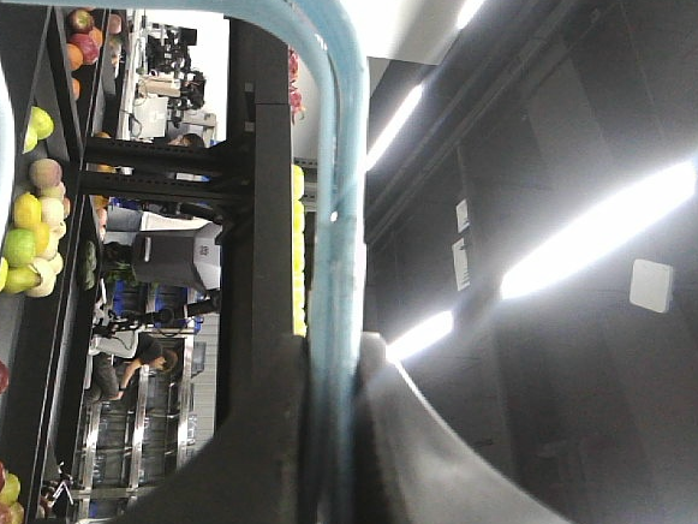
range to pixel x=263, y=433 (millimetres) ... 82
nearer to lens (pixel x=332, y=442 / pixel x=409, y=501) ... pixel x=409, y=501
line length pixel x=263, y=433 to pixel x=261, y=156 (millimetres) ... 1587
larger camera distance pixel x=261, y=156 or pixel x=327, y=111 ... pixel x=261, y=156
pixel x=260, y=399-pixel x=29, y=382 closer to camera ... pixel x=260, y=399
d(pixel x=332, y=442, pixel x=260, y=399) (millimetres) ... 14
